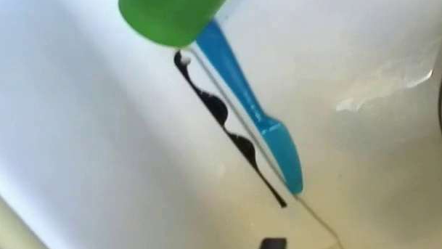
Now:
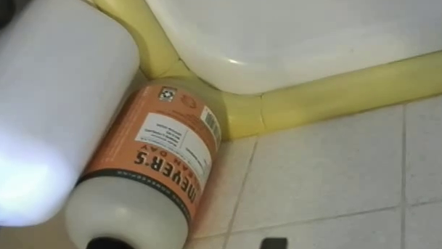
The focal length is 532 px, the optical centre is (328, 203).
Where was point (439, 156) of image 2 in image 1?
out of view
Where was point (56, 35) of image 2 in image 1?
out of view
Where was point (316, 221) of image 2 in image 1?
out of view
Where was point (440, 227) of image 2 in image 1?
out of view
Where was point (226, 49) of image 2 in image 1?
out of view
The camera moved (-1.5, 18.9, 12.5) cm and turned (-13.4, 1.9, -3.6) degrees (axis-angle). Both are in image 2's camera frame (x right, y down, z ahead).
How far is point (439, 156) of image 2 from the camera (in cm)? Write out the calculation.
In image 1: out of view, so can't triangulate
Depth by eye ≈ 31.0 cm
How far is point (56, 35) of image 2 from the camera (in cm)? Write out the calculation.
In image 1: out of view, so can't triangulate
Depth by eye ≈ 29.1 cm
